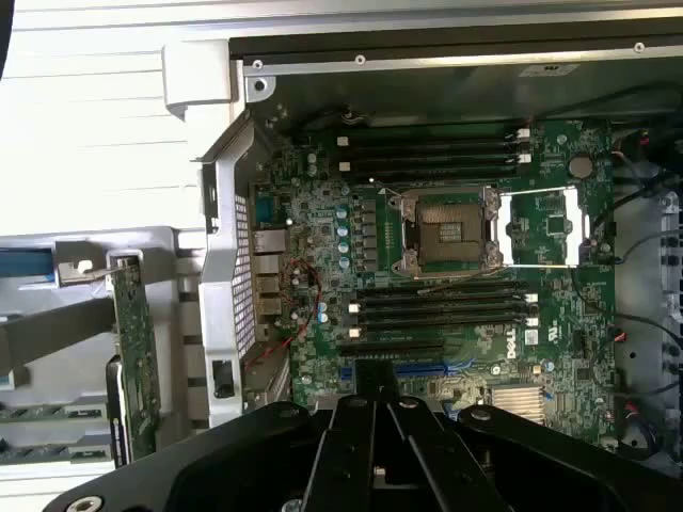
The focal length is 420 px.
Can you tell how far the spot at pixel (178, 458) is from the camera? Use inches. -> Roughly 3 in
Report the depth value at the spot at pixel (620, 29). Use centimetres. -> Roughly 20 cm
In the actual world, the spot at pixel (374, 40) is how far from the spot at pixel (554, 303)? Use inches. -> Roughly 11 in
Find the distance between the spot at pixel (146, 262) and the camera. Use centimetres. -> Roughly 34 cm
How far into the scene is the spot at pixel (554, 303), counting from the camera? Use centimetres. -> Roughly 36 cm
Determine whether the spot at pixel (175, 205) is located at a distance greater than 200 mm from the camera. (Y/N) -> Y
